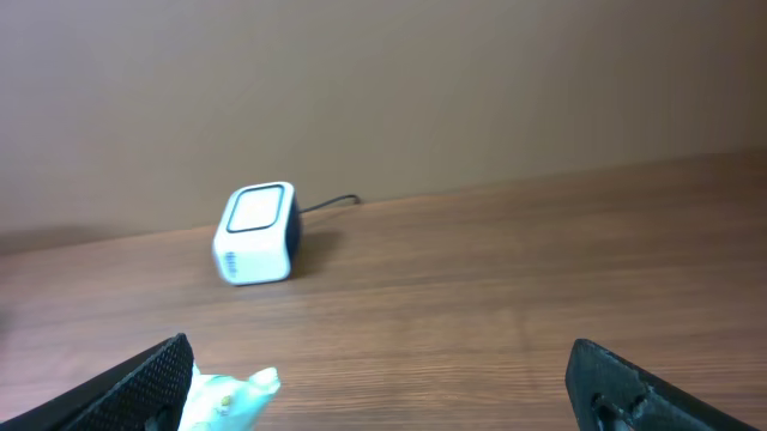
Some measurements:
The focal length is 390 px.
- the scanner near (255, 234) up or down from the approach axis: down
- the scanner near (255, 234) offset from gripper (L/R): left by 15.1 centimetres
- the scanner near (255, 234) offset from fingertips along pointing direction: 34.1 centimetres
